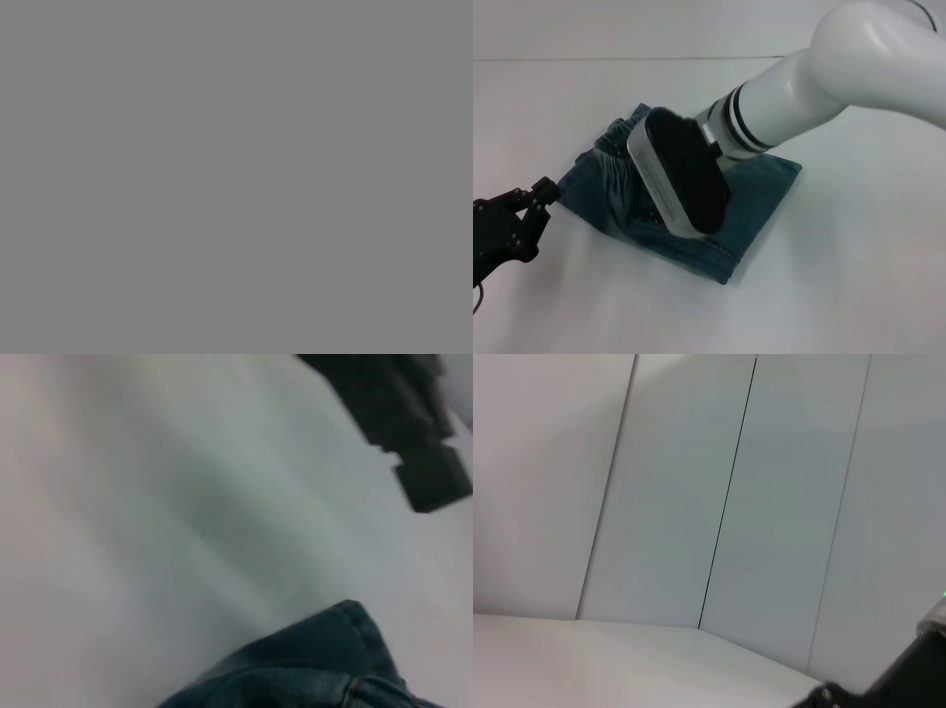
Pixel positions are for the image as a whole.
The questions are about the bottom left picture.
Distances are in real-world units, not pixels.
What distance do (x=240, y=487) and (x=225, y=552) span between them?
0.052 m

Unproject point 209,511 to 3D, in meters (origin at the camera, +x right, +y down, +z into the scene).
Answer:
(-0.020, -0.013, 0.280)

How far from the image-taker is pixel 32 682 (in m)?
0.194

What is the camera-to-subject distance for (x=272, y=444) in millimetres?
337

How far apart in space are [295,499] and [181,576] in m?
0.117

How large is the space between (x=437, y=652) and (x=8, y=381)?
0.350 meters

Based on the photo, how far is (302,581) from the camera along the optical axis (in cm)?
30.3

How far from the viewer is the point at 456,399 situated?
0.548 metres

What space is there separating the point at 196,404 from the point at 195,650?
0.165 metres

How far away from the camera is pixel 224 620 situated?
0.258 m

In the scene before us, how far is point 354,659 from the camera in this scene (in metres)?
0.280

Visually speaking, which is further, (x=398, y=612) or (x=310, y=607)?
(x=398, y=612)

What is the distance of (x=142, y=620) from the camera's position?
0.231 meters

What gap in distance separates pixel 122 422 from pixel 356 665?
20.6cm

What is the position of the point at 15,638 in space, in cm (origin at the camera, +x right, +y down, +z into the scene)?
(-9.8, 4.6, 19.7)

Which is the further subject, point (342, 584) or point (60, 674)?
point (342, 584)

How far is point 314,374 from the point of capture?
40.1 cm

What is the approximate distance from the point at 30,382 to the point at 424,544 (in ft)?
1.088

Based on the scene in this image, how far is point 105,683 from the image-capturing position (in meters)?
0.210

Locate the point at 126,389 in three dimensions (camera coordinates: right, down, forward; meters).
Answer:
(-0.071, -0.088, 0.279)

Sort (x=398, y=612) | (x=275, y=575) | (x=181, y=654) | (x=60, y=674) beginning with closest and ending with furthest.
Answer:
1. (x=60, y=674)
2. (x=181, y=654)
3. (x=275, y=575)
4. (x=398, y=612)

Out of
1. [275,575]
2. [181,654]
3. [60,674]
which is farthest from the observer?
[275,575]

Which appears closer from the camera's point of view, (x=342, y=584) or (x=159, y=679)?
(x=159, y=679)
